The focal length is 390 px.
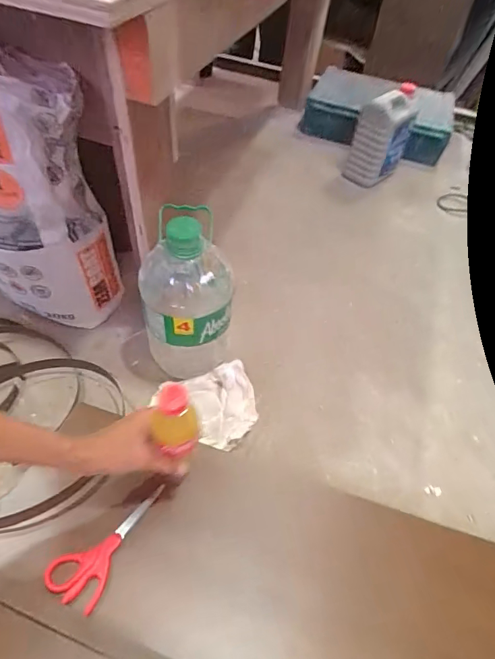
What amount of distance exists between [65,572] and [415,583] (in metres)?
0.427

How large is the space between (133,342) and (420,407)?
1.838 ft

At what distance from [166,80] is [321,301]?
536 millimetres

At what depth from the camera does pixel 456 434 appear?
70.4 centimetres

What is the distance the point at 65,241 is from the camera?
25.37 inches

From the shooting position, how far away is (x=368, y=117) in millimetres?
1076

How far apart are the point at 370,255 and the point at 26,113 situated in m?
0.800

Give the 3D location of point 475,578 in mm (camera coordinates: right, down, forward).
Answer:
(285, 312, 493)

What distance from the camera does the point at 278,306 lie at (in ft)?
2.798

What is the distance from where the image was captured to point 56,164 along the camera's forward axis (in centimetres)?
56.3

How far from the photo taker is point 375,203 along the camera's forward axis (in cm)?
116.6

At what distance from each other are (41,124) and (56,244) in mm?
189

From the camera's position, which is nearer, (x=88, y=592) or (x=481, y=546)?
(x=88, y=592)

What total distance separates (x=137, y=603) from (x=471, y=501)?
520mm

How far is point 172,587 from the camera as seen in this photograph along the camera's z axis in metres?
0.475

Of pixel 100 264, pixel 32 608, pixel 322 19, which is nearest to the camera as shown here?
pixel 32 608

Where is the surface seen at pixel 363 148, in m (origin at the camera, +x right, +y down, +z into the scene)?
(0.335, -0.525, 1.143)

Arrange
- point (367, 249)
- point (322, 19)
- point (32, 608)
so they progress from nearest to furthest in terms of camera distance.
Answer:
1. point (32, 608)
2. point (367, 249)
3. point (322, 19)

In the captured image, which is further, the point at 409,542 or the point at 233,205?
the point at 233,205

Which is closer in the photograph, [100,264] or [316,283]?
[100,264]

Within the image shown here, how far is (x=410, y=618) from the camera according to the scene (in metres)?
0.468

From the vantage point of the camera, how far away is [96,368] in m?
0.691

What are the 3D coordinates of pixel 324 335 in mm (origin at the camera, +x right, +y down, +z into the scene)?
(159, 12, 821)
